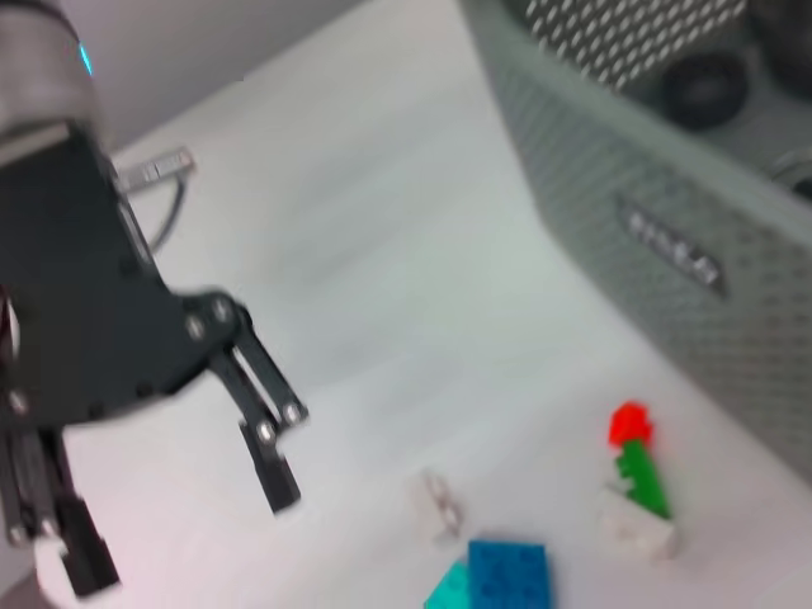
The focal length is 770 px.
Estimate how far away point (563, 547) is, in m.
0.321
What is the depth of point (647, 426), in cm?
33.2
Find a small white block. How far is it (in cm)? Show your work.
Location: (638, 532)
Edges: (623, 548), (645, 510)
Apparent size = sqrt((645 - 623)**2 + (548 - 510)**2) = 44 px
Physical size ~ 1.8 cm
Depth = focal length * physical size / apparent size = 770 * 1.8 / 44 = 31.5 cm
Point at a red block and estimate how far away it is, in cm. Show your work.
Location: (629, 421)
Edges: (612, 424), (651, 424)
Apparent size = 651 - 612 = 39 px
Physical size ~ 1.6 cm
Depth = focal length * physical size / apparent size = 770 * 1.6 / 39 = 31.6 cm
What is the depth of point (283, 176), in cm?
56.5
